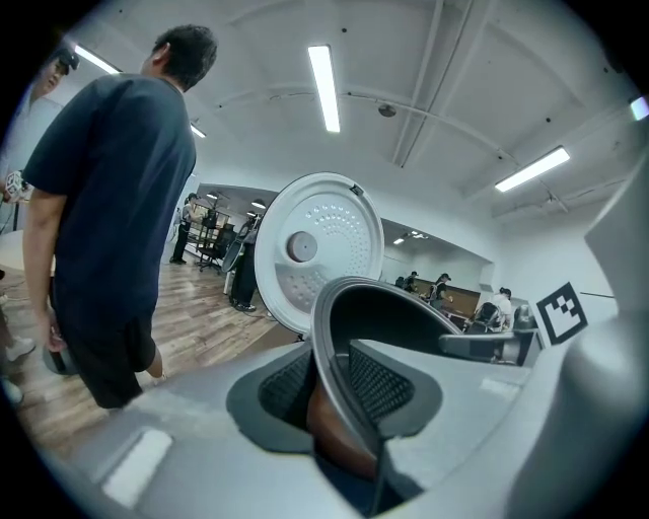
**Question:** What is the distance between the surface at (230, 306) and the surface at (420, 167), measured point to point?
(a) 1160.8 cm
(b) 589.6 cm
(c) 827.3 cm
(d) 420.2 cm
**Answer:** (d) 420.2 cm

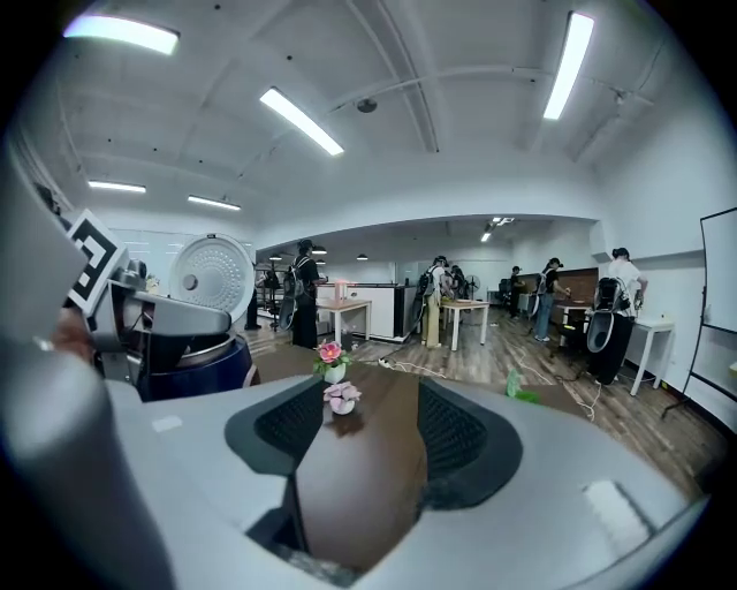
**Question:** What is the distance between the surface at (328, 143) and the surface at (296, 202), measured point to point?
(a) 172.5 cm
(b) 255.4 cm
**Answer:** (b) 255.4 cm

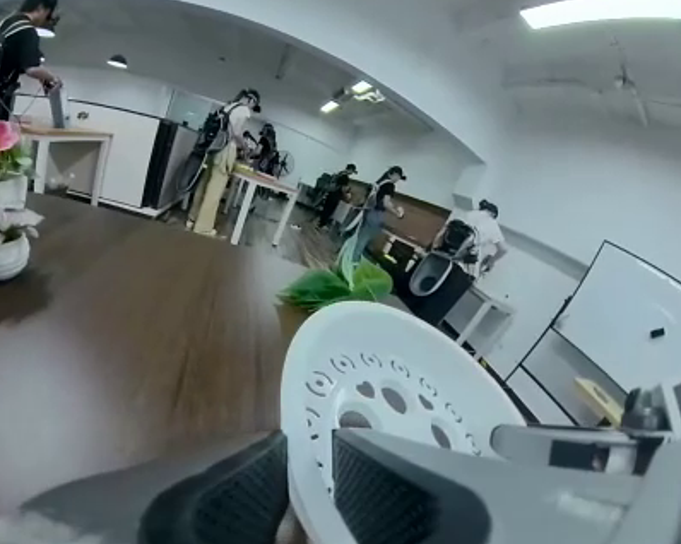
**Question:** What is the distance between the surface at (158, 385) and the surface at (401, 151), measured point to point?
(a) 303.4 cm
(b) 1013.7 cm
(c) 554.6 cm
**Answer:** (c) 554.6 cm

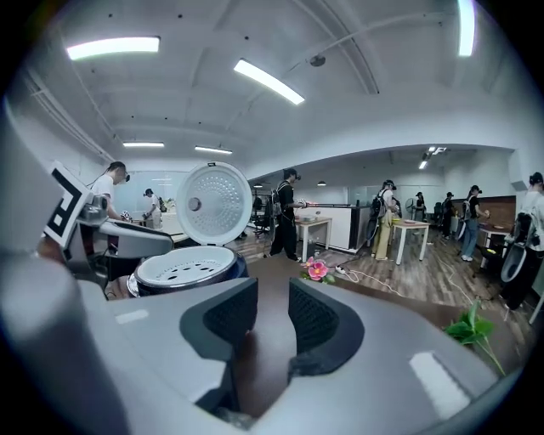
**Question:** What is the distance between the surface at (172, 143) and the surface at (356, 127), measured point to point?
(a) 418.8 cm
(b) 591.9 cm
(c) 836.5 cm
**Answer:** (b) 591.9 cm

